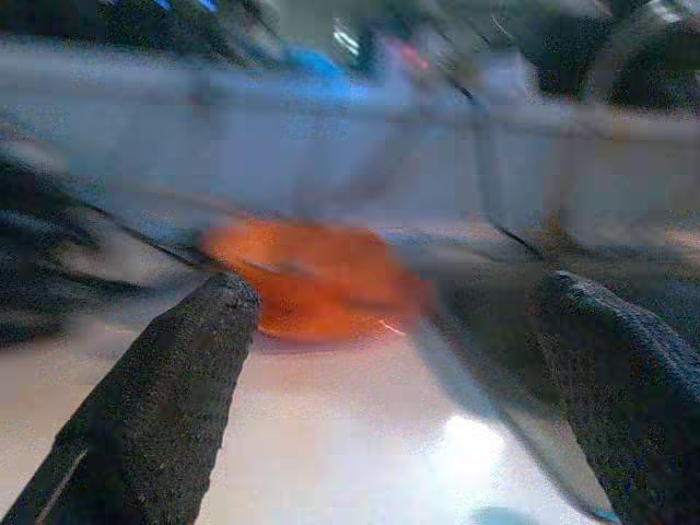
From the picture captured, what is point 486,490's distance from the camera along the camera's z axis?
24.3 centimetres

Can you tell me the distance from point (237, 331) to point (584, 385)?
0.067 meters

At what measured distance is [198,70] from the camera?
0.507 m

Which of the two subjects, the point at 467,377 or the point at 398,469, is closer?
the point at 398,469

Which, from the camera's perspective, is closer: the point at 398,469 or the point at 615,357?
the point at 615,357

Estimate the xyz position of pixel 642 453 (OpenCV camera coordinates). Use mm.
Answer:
(43, 28, 66)

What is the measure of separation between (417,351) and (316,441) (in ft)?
0.454

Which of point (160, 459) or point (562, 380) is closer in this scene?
point (160, 459)

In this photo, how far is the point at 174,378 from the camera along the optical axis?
0.065 m

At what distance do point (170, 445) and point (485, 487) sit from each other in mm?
230

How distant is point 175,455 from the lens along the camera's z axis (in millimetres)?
65

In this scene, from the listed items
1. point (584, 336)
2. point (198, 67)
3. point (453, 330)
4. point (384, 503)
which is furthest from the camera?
point (198, 67)

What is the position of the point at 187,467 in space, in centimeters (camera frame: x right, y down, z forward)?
(-2.6, 3.2, 6.8)

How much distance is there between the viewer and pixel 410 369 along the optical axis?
1.148 ft

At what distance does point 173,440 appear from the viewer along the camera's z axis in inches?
2.52

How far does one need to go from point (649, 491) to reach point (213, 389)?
0.231ft

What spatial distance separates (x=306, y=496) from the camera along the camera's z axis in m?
0.227

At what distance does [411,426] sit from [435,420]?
18mm

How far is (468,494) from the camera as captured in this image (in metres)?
0.239

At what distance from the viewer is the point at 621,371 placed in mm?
71

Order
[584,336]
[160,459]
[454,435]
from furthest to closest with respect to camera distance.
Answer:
1. [454,435]
2. [584,336]
3. [160,459]

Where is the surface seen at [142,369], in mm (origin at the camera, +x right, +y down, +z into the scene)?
(-31, 16, 65)

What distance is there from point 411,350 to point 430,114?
13.74 inches
